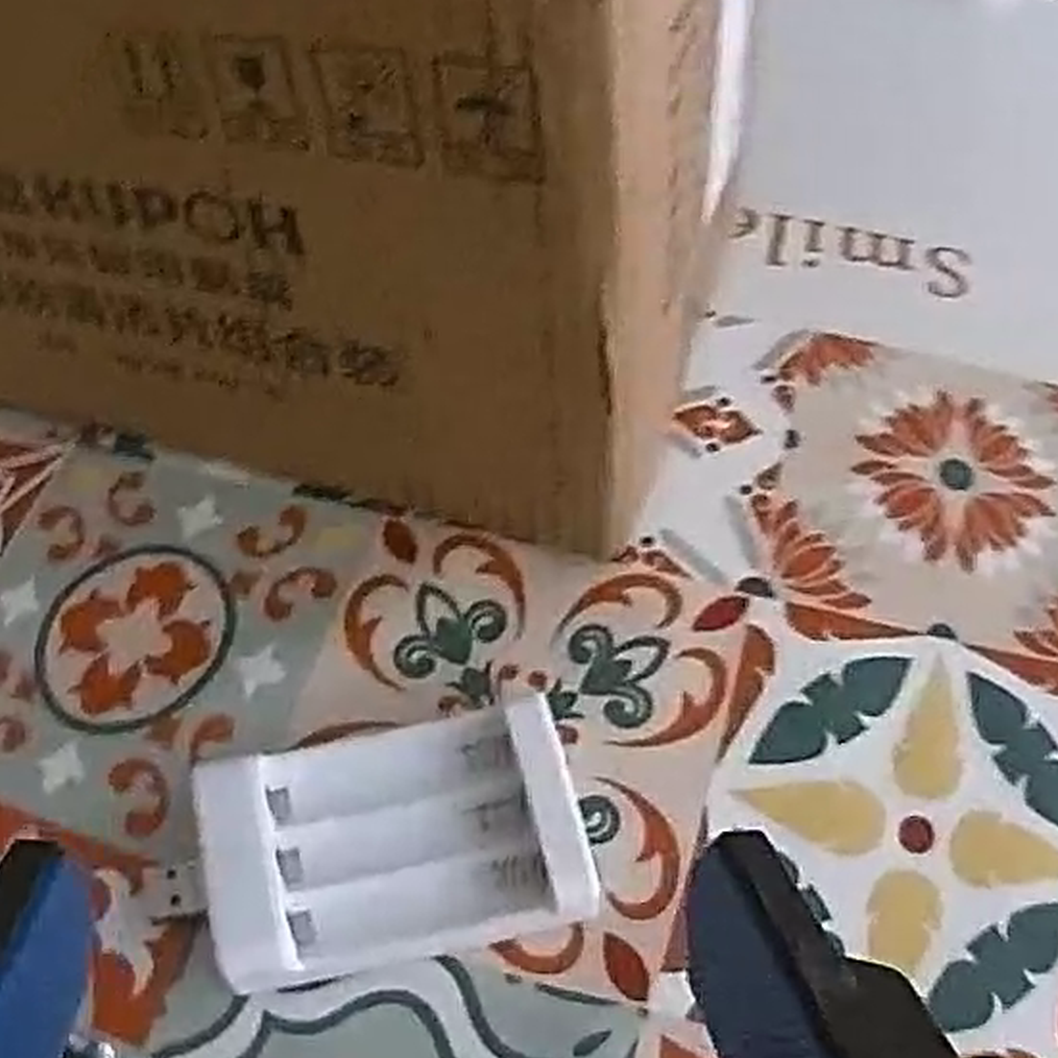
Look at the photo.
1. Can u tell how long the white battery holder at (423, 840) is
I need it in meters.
0.073m.
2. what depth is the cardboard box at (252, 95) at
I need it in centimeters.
19.6cm.
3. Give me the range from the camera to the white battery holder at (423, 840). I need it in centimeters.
23.1cm.
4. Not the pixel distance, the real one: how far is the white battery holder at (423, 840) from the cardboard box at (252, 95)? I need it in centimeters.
14.5cm.
